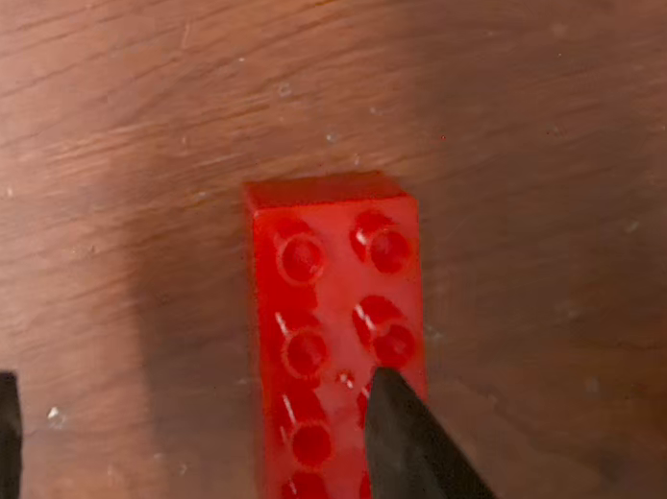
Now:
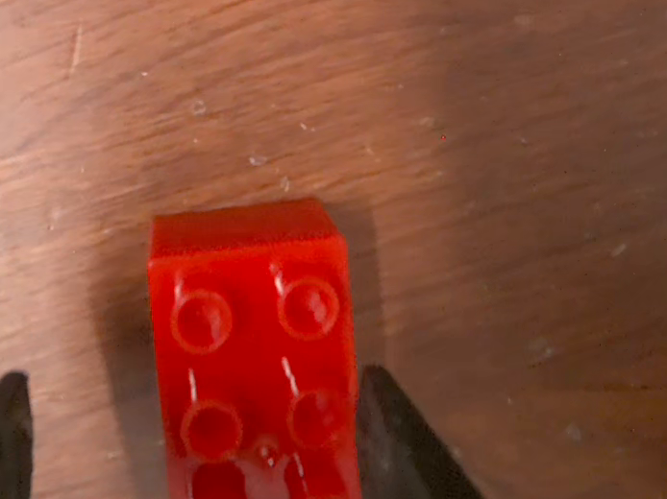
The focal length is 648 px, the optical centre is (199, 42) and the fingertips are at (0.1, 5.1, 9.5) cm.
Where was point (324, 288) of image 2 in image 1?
[402, 237]
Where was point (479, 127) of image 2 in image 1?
[517, 117]
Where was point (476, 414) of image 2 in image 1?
[509, 364]
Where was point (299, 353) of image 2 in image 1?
[379, 292]
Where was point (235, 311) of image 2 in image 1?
[328, 254]
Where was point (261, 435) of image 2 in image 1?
[343, 361]
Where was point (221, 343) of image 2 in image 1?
[317, 279]
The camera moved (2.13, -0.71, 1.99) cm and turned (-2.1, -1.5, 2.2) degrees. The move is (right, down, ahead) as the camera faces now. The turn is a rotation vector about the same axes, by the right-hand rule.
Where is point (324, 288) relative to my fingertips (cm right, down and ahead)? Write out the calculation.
Same point in image 1: (402, 237)
Lens distortion: small
Corrected for the turn = (402, 237) rotated by (2.1, 1.5, -2.2) degrees = (426, 205)
Shift in x = 426 − 324 = 102 px
Pixels from centre = 426 − 199 = 227 px
Depth = (focal length × move right − pixels from centre × move ahead) ÷ shift = (648 × 2.13 − 227 × 1.99) ÷ 102 = (1380.24 − 451.73) ÷ 102 = 928.51 ÷ 102 = 9.1 cm
Right of the camera ≈ 1.8 cm
Down from the camera ≈ 3.2 cm
From the fingertips = (right, down, depth) − fingertips = (1.8, 3.2, 9.1) − (0.1, 5.1, 9.5) = (1.7, -1.9, -0.4) cm
Between the fingers? no
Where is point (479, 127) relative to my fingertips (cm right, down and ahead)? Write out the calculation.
Same point in image 1: (517, 117)
Lens distortion: small
Corrected for the turn = (517, 117) rotated by (2.1, 1.5, -2.2) degrees = (539, 81)
Shift in x = 539 − 479 = 60 px
Pixels from centre = 539 − 199 = 340 px
Depth = (focal length × move right − pixels from centre × move ahead) ÷ shift = (648 × 2.13 − 340 × 1.99) ÷ 60 = (1380.24 − 676.6) ÷ 60 = 703.64 ÷ 60 = 11.7 cm
Right of the camera = (x − centre x) × depth ÷ focal length = (479 − 199) × 11.7 ÷ 648 = 5.1 cm
Down from the camera = (y − centre y) × depth ÷ focal length = (127 − 42) × 11.7 ÷ 648 = 1.5 cm
From the fingertips = (right, down, depth) − fingertips = (5.1, 1.5, 11.7) − (0.1, 5.1, 9.5) = (5.0, -3.6, 2.2) cm
Between the fingers? no
